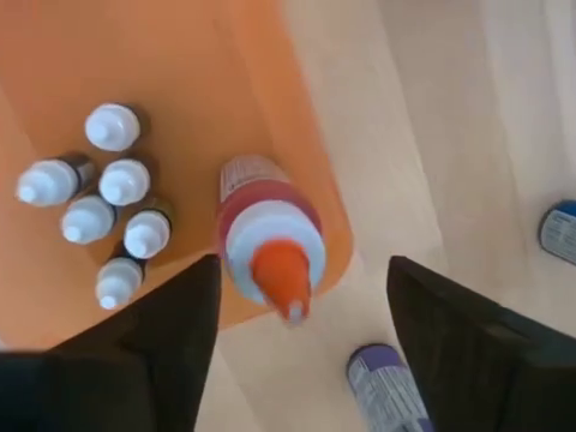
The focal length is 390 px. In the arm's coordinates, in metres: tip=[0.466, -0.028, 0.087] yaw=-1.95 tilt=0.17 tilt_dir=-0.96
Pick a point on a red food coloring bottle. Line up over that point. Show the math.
Red food coloring bottle: pixel (263, 234)
Spot straight below the gripper: (276, 213)
Offset right in the picture ≈ -0.014 m
Offset up in the picture ≈ 0.016 m (as if seen from straight overhead; perspective puts the point's pixel below the landing spot)
Picture right, in the arm's axes = (cos(yaw), sin(yaw)) = (cos(-1.95), sin(-1.95)) = (-0.370, -0.929)
Picture up, in the arm's axes = (-sin(yaw), cos(yaw)) = (0.929, -0.370)
Move = offset right × picture right + offset up × picture up = -0.014 × (-0.370, -0.929) + 0.016 × (0.929, -0.370) = (0.020, 0.007) m
Target = tip + move = (0.466, -0.028) + (0.020, 0.007) = (0.486, -0.021) m
Length of the move = √(0.020² + 0.007²) = 0.021 m
Lined up before the move (within 0.02 m)? 0.021 ≥ 0.02, so no
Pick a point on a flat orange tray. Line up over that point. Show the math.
Flat orange tray: pixel (31, 83)
Spot straight below the gripper: (276, 213)
Offset right in the picture ≈ -0.110 m
Offset up in the picture ≈ 0.063 m
Picture right, in the arm's axes = (cos(yaw), sin(yaw)) = (cos(-1.95), sin(-1.95)) = (-0.370, -0.929)
Picture up, in the arm's axes = (-sin(yaw), cos(yaw)) = (0.929, -0.370)
Move = offset right × picture right + offset up × picture up = -0.110 × (-0.370, -0.929) + 0.063 × (0.929, -0.370) = (0.099, 0.079) m
Target = tip + move = (0.466, -0.028) + (0.099, 0.079) = (0.565, 0.051) m
Length of the move = √(0.099² + 0.079²) = 0.127 m
Lined up before the move (within 0.02 m)? 0.127 ≥ 0.02, so no
